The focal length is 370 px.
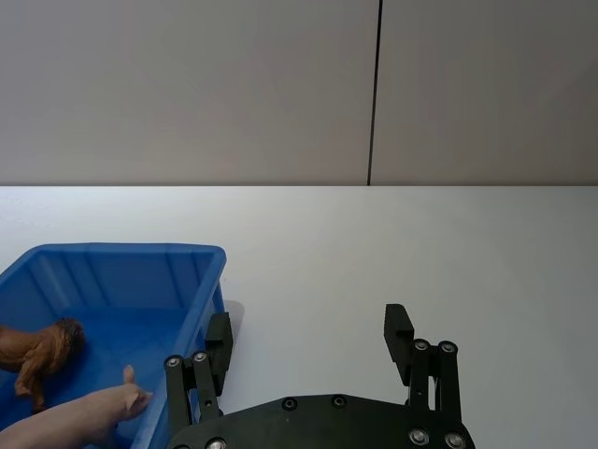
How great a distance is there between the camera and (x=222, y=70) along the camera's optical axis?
0.49 metres

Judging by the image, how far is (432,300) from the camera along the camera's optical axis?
355 mm

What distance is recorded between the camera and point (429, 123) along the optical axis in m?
0.50

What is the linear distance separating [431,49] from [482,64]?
0.07 m

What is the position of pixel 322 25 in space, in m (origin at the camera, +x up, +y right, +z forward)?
(0.244, 0.031, 0.448)

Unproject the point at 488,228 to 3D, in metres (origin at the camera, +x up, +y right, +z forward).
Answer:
(-0.005, 0.232, 0.447)

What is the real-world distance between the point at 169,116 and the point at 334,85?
23.9 centimetres

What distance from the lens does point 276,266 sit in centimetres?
40.7

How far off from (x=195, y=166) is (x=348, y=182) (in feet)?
0.78

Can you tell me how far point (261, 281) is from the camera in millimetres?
388

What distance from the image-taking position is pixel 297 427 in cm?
10.8

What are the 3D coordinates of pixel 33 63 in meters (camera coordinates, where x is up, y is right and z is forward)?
(0.221, -0.362, 0.499)

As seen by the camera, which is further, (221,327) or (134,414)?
(134,414)

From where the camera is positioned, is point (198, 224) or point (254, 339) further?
point (198, 224)

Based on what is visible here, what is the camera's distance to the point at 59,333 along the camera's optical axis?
0.28 meters

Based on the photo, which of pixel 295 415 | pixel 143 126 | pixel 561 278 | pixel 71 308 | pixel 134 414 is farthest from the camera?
pixel 143 126

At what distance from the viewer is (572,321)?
328mm

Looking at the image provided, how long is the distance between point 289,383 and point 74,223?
0.38 meters

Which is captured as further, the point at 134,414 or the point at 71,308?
the point at 71,308

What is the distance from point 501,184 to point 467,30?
0.22 metres

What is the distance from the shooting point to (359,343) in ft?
1.04

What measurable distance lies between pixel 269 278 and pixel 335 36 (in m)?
0.31

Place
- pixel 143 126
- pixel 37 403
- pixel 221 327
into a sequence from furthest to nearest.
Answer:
pixel 143 126 → pixel 37 403 → pixel 221 327
